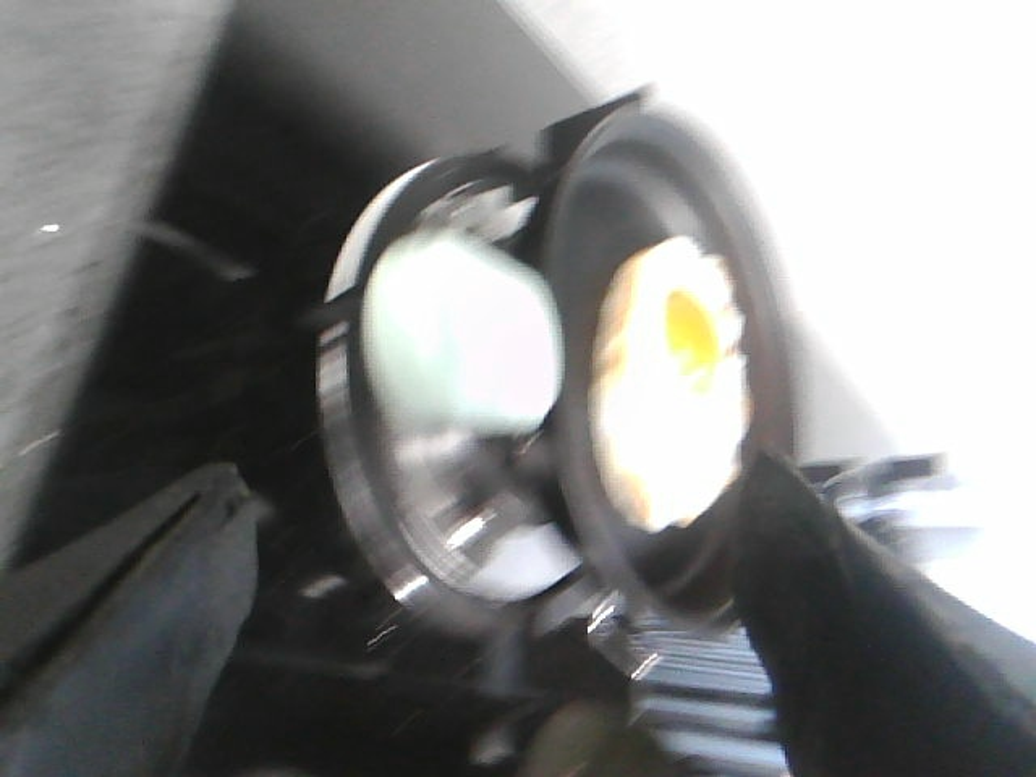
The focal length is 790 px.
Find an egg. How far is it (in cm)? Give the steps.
Pixel: (670, 400)
Endpoints: (656, 245), (679, 526)
Apparent size = sqrt((679 - 656)^2 + (526 - 245)^2) = 282 px
Physical size: about 10.0 cm
Depth = focal length * physical size / apparent size = 790 * 10.0 / 282 = 28.0 cm
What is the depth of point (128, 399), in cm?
20.6
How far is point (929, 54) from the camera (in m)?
0.477
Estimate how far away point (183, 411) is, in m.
0.216
